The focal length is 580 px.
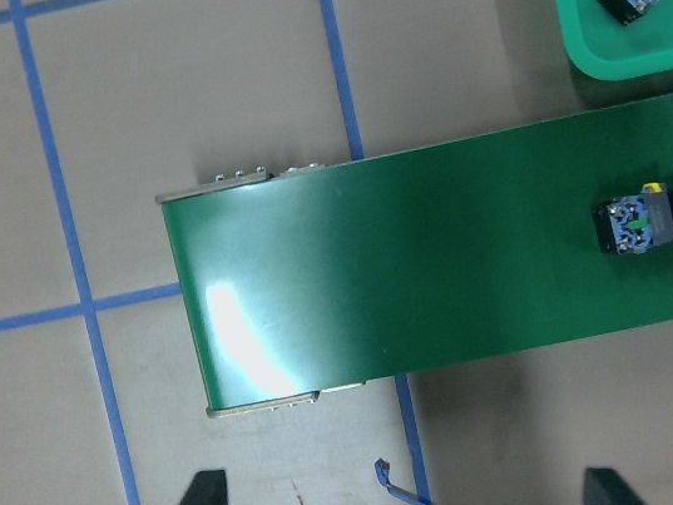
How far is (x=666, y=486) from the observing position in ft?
1.506

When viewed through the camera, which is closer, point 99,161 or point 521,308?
point 521,308

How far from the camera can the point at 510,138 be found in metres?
0.378

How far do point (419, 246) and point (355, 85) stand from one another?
148mm

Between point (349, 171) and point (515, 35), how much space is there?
18.1 cm

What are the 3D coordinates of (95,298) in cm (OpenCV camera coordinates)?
(-19.5, 3.8, 48.0)

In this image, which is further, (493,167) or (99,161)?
(99,161)

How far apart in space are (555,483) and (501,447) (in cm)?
5.4

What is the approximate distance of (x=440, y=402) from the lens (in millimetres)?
467

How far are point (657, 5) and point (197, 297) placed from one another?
1.330 ft

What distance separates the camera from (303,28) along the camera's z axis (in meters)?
0.455

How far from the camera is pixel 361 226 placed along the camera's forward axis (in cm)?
38.9

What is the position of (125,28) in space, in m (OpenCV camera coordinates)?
(-0.164, -0.175, 0.464)

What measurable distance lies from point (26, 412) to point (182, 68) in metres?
0.310

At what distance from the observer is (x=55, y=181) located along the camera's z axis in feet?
1.562

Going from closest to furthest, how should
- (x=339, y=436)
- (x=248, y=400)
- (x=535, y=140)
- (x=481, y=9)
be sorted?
(x=535, y=140)
(x=248, y=400)
(x=481, y=9)
(x=339, y=436)

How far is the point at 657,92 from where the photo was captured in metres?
0.439

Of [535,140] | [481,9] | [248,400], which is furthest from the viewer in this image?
[481,9]

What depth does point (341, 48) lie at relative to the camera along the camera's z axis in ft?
1.488

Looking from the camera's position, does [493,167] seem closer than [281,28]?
Yes

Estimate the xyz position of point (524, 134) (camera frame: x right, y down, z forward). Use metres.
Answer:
(0.124, -0.078, 0.378)

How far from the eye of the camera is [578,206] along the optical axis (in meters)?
0.379

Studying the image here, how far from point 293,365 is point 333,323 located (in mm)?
40
